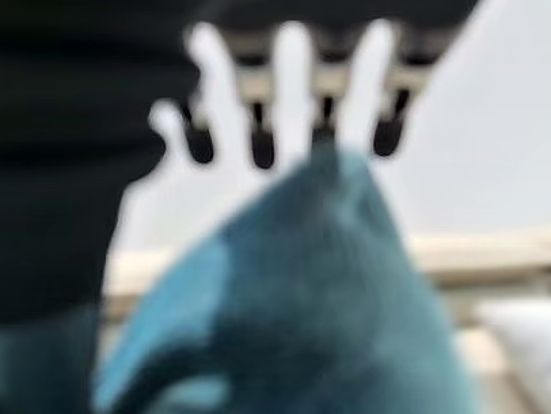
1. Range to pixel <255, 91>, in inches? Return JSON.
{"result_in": 5.0}
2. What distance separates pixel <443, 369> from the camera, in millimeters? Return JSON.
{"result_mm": 88}
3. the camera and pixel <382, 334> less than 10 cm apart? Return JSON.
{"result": true}
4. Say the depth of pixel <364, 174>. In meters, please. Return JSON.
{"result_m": 0.102}
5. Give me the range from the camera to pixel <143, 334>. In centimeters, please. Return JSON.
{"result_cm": 8.7}
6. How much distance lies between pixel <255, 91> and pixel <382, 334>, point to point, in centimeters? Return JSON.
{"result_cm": 7.8}
